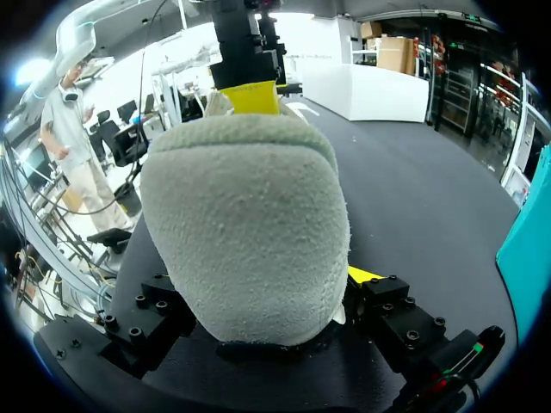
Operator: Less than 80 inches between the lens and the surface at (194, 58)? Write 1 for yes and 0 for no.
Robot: 1
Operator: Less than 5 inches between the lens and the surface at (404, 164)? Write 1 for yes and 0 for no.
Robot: 0
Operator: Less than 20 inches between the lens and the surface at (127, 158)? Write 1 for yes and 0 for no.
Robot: 0
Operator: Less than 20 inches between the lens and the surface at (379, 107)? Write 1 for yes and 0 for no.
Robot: 1
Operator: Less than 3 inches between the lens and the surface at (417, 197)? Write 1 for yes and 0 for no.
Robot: 0
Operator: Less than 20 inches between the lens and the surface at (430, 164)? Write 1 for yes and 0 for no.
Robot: 1
